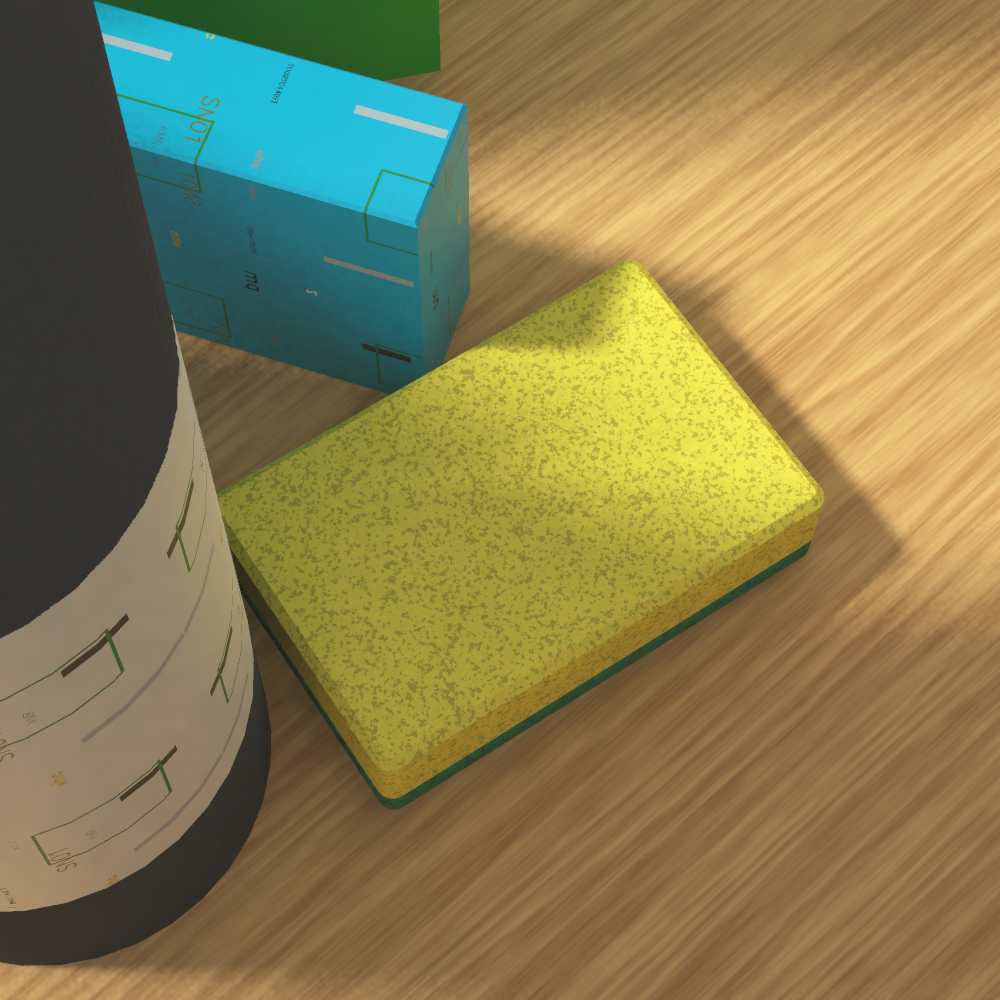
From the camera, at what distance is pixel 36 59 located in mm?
239

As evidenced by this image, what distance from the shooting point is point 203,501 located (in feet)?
1.135

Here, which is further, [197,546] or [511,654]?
[511,654]

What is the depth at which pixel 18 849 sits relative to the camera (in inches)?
14.63

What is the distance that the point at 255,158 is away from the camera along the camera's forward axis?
432 mm

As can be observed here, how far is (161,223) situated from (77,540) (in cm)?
17.4

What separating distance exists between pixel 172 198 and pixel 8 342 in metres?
0.202

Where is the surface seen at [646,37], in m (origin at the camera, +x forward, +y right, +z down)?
(0.536, 0.035, -0.110)

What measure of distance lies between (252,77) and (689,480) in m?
0.118

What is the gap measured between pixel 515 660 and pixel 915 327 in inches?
5.14

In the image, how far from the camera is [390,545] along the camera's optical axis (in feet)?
1.470

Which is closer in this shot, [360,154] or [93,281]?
[93,281]

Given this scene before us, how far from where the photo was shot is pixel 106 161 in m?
0.258

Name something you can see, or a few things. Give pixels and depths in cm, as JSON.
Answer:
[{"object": "sponge", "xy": [515, 529], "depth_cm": 45.0}]

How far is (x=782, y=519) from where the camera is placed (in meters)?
0.452

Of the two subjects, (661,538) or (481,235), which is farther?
(481,235)

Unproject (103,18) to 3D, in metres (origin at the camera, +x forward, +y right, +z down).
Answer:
(0.446, -0.079, -0.096)

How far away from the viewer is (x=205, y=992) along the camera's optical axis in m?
0.436
